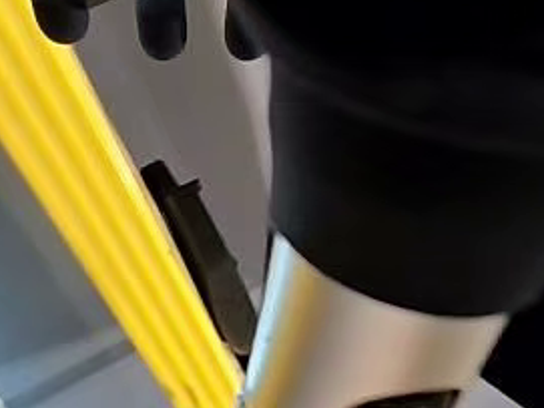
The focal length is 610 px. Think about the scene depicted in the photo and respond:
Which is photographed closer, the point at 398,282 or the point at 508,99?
the point at 508,99

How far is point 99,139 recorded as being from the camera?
1.020ft

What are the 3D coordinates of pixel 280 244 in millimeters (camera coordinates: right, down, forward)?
(1, 6, 90)

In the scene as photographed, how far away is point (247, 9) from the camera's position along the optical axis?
0.067m

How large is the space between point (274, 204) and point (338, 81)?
31 millimetres

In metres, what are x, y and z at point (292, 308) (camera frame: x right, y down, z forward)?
(0.003, 0.016, 0.095)

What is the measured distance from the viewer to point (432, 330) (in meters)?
0.089

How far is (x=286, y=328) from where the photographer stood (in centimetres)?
9.9

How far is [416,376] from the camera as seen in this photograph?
10.0 centimetres

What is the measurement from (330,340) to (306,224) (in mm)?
23

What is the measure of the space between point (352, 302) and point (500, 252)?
0.069 feet

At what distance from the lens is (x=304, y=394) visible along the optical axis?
10.9 centimetres

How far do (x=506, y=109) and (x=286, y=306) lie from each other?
4.9 centimetres

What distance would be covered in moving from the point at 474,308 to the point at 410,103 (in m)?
0.036

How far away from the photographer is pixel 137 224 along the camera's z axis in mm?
340

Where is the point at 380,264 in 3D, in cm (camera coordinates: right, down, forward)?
(1.4, 0.8, 7.9)

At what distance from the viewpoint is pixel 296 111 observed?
70 millimetres

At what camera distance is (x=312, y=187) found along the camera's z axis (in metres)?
0.075

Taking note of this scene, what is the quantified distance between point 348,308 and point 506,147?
0.035 metres
